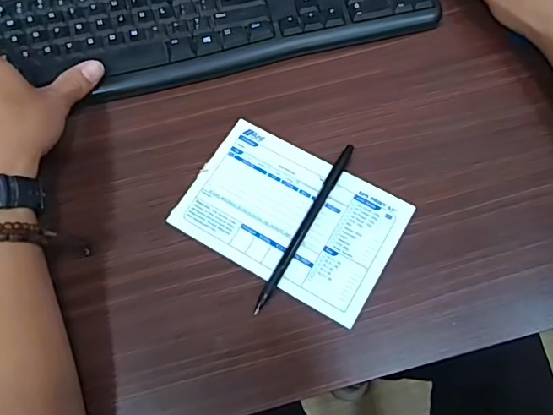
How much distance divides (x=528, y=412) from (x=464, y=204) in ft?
1.09

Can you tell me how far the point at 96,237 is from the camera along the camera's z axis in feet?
1.24

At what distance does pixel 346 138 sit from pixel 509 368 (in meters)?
0.38

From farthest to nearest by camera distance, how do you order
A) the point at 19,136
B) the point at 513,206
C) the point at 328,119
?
1. the point at 328,119
2. the point at 513,206
3. the point at 19,136

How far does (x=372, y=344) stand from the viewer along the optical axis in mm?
340

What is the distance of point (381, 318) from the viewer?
1.134 ft

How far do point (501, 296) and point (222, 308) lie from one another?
8.07 inches

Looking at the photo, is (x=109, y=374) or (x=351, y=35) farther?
(x=351, y=35)

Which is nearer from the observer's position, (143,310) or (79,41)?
(143,310)

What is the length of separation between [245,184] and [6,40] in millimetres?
254

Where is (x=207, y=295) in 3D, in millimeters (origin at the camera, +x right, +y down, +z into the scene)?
(-51, 65, 360)

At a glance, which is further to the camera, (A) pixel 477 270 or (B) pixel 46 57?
(B) pixel 46 57

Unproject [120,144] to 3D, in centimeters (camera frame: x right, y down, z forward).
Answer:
(-13.3, -5.3, 41.4)

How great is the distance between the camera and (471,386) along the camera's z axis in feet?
1.93

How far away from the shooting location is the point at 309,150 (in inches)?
15.43

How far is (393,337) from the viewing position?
34.2 cm

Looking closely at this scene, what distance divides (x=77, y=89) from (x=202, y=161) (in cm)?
11.7

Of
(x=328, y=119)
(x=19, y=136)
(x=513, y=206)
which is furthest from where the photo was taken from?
(x=328, y=119)

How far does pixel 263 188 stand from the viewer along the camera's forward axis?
38.6 centimetres

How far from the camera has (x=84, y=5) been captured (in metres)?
0.45

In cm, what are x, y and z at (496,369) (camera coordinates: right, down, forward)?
(26.5, 19.5, 56.9)

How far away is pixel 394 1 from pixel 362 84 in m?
0.08

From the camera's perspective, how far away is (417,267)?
35.6 centimetres
